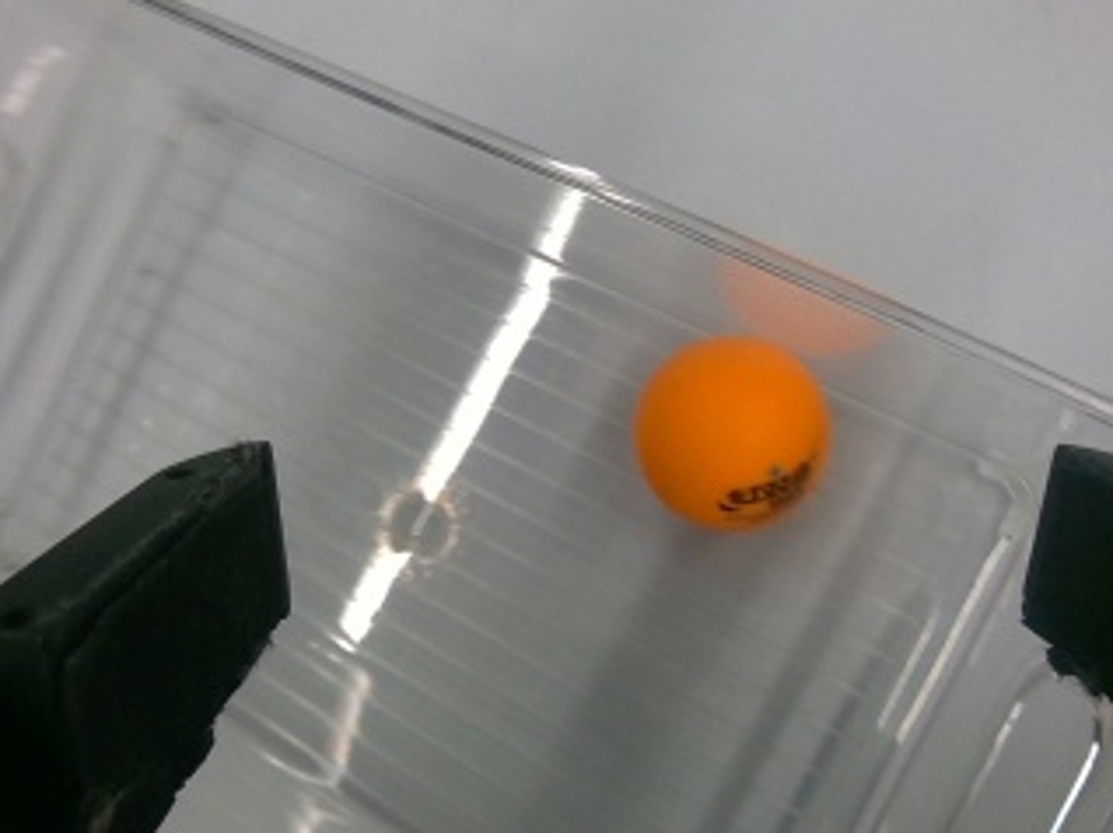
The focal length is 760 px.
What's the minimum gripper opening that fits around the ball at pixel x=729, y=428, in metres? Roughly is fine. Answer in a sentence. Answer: The ball at pixel x=729, y=428 has a width of 0.04 metres.
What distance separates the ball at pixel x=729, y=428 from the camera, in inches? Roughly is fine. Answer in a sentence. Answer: Measured from the camera, the ball at pixel x=729, y=428 is 6 inches away.
